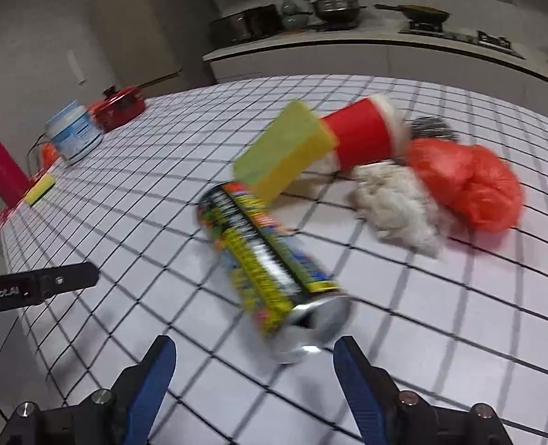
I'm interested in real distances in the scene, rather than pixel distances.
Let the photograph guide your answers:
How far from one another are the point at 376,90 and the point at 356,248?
13.20 inches

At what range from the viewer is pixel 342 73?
1473mm

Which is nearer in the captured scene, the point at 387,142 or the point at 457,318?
the point at 457,318

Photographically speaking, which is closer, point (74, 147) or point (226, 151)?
point (226, 151)

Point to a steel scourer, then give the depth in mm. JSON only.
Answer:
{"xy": [431, 127], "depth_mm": 213}

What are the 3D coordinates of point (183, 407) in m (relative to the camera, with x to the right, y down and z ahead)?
(-0.055, 0.113, 0.139)

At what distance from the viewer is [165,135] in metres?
0.485

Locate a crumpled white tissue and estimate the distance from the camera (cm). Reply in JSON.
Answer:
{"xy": [396, 209], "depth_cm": 18.2}

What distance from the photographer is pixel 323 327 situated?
14.4cm

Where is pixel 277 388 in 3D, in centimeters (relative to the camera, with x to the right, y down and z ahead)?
(0.3, 9.3, 13.9)

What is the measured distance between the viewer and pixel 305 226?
8.87 inches

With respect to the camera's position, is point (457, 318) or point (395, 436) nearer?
point (395, 436)

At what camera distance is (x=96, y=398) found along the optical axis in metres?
0.059

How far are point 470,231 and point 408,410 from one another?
0.172m

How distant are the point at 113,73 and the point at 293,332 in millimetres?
2894

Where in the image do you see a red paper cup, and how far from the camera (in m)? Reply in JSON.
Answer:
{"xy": [365, 134], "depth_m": 0.225}

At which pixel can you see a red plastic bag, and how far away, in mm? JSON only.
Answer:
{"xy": [470, 184], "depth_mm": 159}

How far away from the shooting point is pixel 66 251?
307mm

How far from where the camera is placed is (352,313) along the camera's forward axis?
0.163m

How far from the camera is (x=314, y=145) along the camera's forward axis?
0.212 m

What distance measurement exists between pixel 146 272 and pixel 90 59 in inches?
107.91

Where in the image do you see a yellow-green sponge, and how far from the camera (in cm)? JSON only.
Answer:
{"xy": [282, 155], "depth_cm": 22.1}
